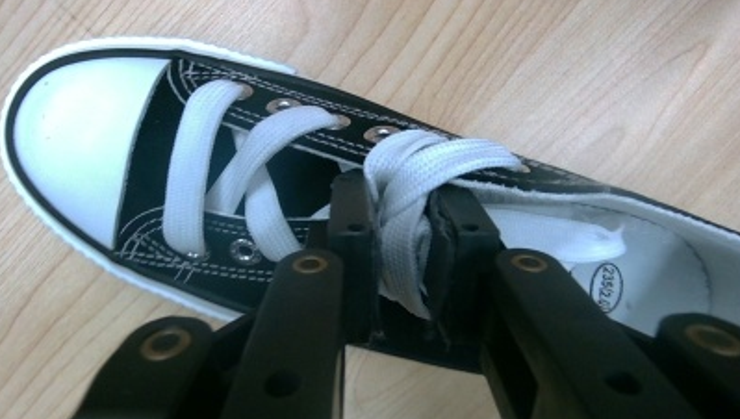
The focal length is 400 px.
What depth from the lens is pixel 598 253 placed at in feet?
0.475

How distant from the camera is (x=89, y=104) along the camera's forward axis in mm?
159

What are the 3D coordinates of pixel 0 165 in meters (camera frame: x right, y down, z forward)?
(-0.152, -0.018, 0.163)

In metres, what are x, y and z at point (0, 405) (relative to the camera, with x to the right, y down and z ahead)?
(-0.155, 0.082, 0.167)

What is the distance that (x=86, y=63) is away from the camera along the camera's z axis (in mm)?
159

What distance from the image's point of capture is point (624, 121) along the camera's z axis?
16.7 cm

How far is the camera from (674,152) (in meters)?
0.167

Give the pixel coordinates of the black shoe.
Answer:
[160,177]

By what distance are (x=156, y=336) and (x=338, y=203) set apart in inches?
1.90

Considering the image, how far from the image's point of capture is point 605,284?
0.161m

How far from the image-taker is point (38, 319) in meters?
0.166

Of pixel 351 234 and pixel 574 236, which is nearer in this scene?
pixel 351 234

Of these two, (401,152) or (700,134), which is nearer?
(401,152)

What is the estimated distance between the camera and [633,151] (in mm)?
167

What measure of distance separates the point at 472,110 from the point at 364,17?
0.058 metres

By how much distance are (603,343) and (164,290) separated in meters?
0.157

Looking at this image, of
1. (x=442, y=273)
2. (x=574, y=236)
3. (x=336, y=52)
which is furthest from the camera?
(x=336, y=52)

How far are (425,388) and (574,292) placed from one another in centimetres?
11.8
